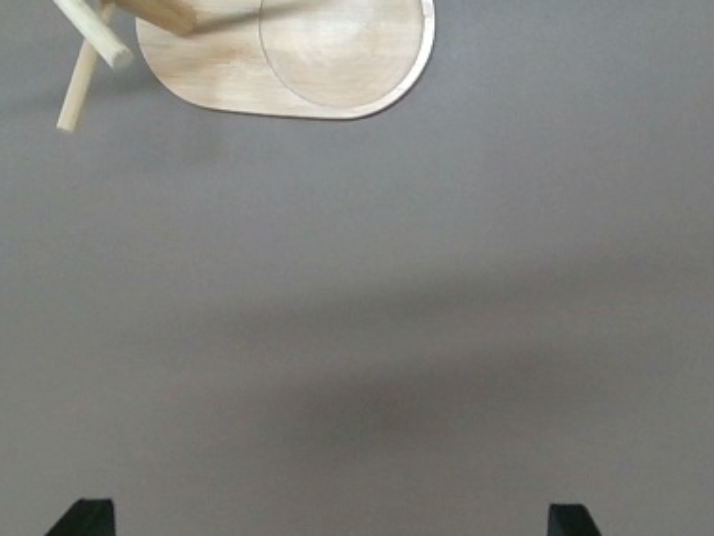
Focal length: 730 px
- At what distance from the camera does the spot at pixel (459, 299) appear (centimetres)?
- 56 cm
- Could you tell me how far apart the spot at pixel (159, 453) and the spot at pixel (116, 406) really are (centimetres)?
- 5 cm
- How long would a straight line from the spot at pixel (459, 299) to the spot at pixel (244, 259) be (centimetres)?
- 17 cm
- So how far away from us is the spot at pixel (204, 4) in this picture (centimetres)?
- 53 cm
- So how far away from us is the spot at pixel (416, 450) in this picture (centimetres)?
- 58 cm
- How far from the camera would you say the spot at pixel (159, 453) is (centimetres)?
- 60 cm
